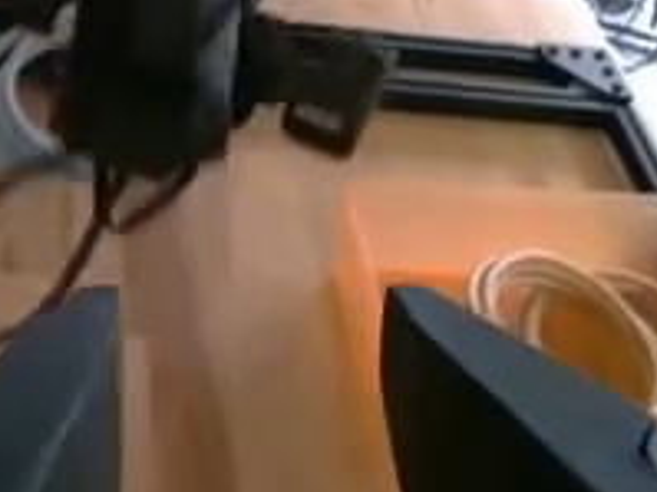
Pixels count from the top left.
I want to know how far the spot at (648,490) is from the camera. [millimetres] 70
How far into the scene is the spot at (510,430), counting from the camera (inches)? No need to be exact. 3
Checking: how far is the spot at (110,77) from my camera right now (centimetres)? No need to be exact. 35
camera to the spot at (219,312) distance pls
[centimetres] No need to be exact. 64
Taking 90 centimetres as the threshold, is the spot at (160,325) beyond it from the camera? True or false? False.
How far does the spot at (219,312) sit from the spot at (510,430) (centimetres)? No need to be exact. 57
